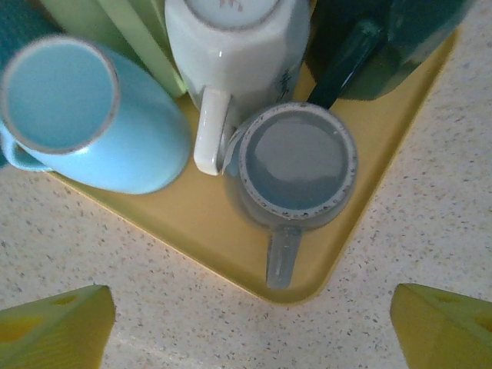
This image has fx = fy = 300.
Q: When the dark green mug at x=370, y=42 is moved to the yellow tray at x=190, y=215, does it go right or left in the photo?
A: left
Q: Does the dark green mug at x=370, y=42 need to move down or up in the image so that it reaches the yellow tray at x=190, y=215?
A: down
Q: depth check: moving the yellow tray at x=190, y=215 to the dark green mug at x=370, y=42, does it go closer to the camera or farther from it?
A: closer
